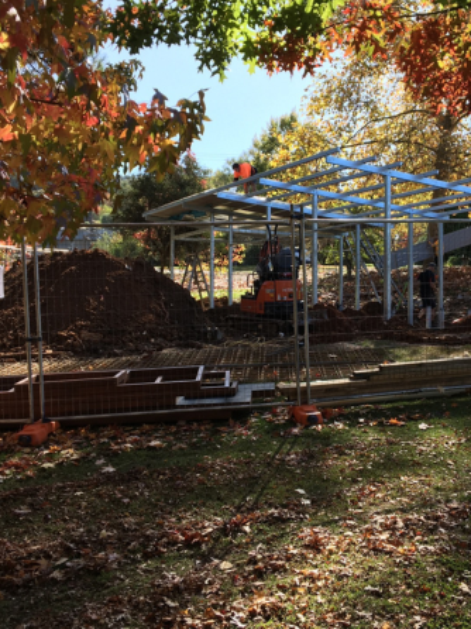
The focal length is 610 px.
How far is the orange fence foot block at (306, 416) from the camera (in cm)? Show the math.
Endpoints: (290, 415), (322, 415)
Actual size ≈ 36.0 cm
Apparent size = 322 - 290 = 32 px
Depth = focal length × actual size / apparent size = 610 × 36.0 / 32 = 686.2 cm
